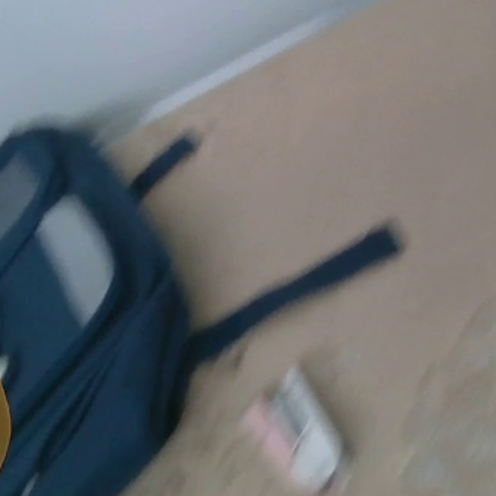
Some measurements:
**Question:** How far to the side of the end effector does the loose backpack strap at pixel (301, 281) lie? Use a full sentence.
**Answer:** To be in line with the loose backpack strap at pixel (301, 281), the fingertips should slide 0.3 centimetres to the left.

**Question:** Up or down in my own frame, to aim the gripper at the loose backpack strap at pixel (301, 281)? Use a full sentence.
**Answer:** To aim directly at the loose backpack strap at pixel (301, 281), the end effector must shift, in its own frame, down.

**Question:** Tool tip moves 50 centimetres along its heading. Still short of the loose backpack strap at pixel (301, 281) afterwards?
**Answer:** no

